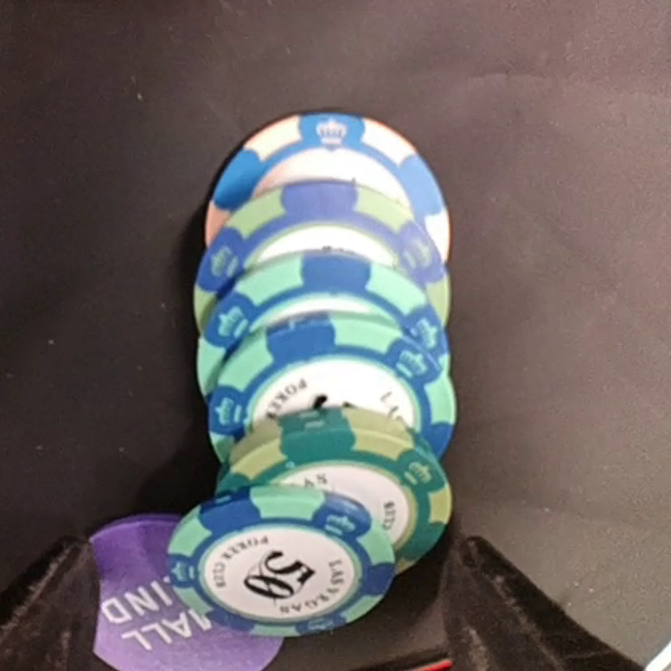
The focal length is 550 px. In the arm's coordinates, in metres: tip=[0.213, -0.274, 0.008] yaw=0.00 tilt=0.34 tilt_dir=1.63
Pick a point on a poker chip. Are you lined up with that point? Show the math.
Poker chip: pixel (266, 559)
Spot straight below the gripper: (271, 569)
Error right in the picture ≈ -0.001 m
Error up in the picture ≈ 0.013 m
Picture right, in the arm's axes = (cos(yaw), sin(yaw)) = (cos(0.00), sin(0.00)) = (1.000, 0.000)
Picture up, in the arm's axes = (-sin(yaw), cos(yaw)) = (0.000, 1.000)
Move = error right × picture right + error up × picture up = -0.001 × (1.000, 0.000) + 0.013 × (0.000, 1.000) = (-0.001, 0.013) m
Target = tip + move = (0.213, -0.274) + (-0.001, 0.013) = (0.212, -0.261) m
Distance to move = √((-0.001)² + 0.013²) = 0.013 m
Lined up (within 0.02 m)? 0.013 < 0.02, so yes
